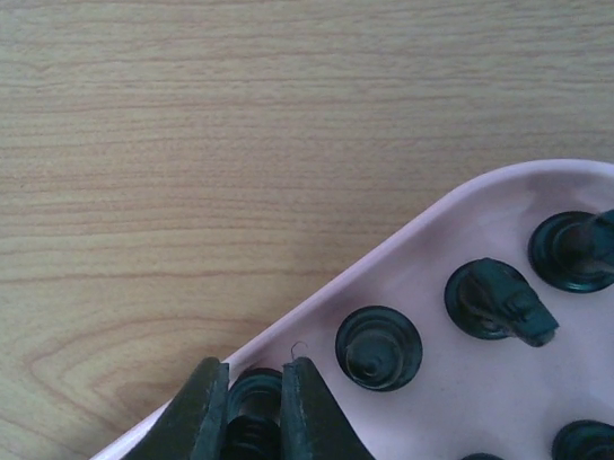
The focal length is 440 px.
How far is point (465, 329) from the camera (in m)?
0.098
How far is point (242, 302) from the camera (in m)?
0.122
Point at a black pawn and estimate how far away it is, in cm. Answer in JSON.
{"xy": [379, 351], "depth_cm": 7.7}
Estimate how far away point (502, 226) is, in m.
0.101
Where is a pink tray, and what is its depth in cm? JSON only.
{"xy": [499, 397], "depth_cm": 9.7}
